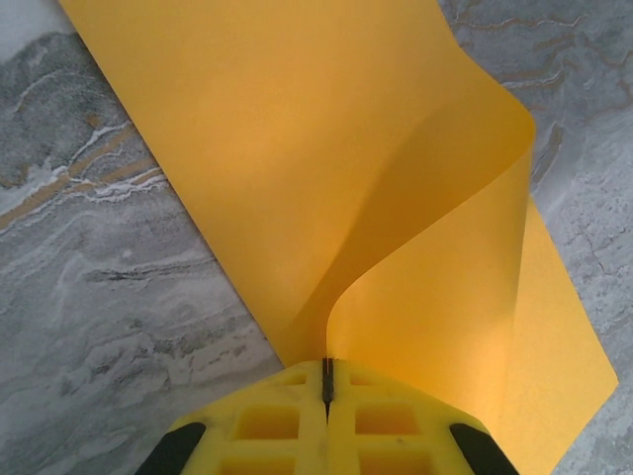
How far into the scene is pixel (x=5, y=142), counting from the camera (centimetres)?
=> About 7 cm
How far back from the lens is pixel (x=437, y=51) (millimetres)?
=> About 112 mm
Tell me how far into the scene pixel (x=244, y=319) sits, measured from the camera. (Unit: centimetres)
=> About 9 cm
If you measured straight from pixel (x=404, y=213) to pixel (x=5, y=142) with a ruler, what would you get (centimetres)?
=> About 9 cm
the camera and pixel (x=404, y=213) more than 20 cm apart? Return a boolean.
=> False
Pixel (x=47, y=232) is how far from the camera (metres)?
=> About 0.08 m
